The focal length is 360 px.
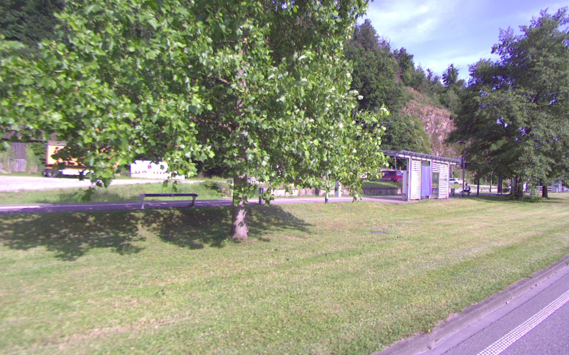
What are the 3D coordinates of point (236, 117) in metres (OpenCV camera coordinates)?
(-0.91, -1.11, 7.01)

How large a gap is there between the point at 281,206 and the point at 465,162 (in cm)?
2208

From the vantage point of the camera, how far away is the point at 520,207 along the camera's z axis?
21.2 meters

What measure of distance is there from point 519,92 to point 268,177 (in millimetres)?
24801

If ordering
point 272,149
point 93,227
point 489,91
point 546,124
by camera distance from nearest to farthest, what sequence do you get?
point 272,149 → point 93,227 → point 546,124 → point 489,91

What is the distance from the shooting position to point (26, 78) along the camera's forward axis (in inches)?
204

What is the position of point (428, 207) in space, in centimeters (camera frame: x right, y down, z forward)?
(744, 148, 1835)

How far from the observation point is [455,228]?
11194mm

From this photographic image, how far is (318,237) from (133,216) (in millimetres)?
5204

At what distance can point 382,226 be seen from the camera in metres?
12.2

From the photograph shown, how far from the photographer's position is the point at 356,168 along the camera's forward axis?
31.2ft

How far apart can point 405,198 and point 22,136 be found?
19192 mm

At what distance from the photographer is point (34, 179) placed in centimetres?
3052

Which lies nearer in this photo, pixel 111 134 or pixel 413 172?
pixel 111 134

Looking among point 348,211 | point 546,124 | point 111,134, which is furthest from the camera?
point 546,124

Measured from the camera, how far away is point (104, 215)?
32.3 feet

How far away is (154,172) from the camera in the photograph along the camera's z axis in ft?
155

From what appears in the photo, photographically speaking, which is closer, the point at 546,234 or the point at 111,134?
the point at 111,134

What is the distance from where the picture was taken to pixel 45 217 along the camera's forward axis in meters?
8.99

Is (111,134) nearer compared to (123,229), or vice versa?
(111,134)

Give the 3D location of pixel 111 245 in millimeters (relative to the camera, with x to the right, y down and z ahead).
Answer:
(-3870, 1473, 8293)

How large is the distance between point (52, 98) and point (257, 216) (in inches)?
331

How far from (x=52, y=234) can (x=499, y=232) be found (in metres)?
11.8
